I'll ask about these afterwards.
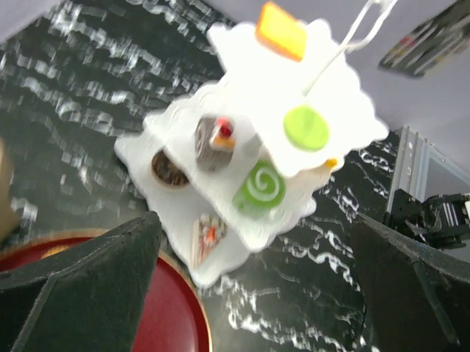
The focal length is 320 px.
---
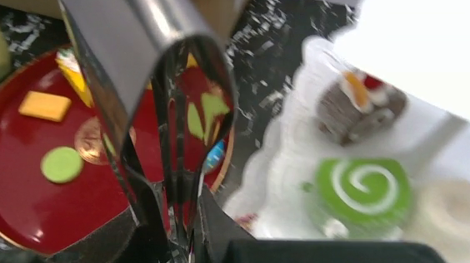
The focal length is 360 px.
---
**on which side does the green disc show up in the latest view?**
left

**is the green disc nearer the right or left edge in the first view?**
right

